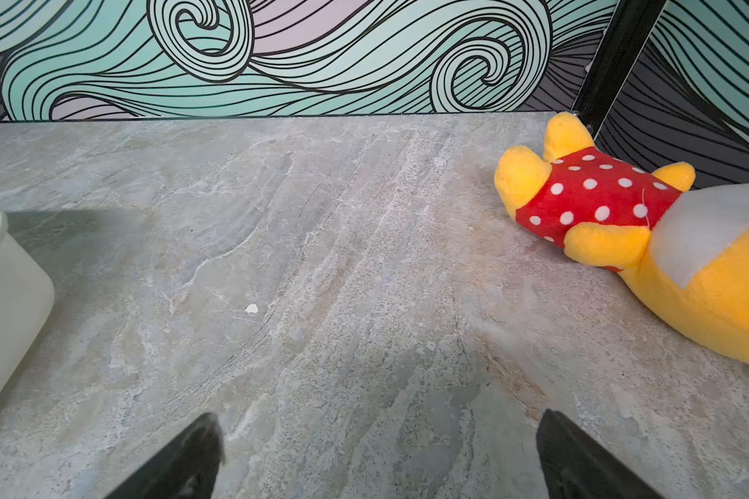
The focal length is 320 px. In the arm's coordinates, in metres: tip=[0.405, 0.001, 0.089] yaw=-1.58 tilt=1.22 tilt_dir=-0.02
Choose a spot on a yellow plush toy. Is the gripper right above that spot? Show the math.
Yellow plush toy: at (714, 253)
Going straight down, the gripper lands at: (369, 489)
Offset right in the picture ≈ 0.172 m
Offset up in the picture ≈ 0.084 m
Picture right, in the arm's axes = (cos(yaw), sin(yaw)) = (cos(-1.58), sin(-1.58)) = (-0.009, -1.000)
Picture up, in the arm's axes = (-sin(yaw), cos(yaw)) = (1.000, -0.009)
Move = offset right × picture right + offset up × picture up = 0.172 × (-0.009, -1.000) + 0.084 × (1.000, -0.009) = (0.082, -0.173) m
New position = tip + move = (0.405, 0.001) + (0.082, -0.173) = (0.487, -0.172) m
Distance to move = √(0.082² + (-0.173)²) = 0.191 m
Lined up (within 0.02 m)? 0.191 ≥ 0.02, so no
